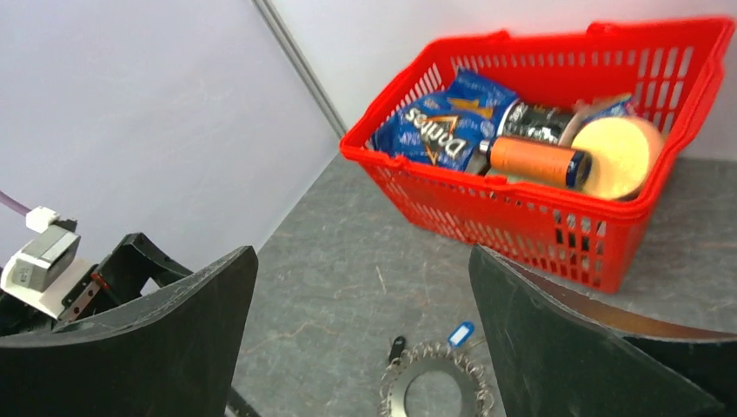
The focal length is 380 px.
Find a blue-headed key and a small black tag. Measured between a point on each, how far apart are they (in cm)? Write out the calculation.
Blue-headed key: at (461, 334), depth ≈ 57.9 cm
Small black tag: at (396, 347), depth ≈ 60.9 cm
Gap across the image ≈ 10.3 cm
Depth gap = 60.9 - 57.9 = 3.0 cm
Distance = √(gap across the image² + depth gap²) = √(10.3² + 3.0²) = 10.7 cm
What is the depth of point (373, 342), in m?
0.64
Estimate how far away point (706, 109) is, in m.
0.37
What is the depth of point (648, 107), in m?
0.56
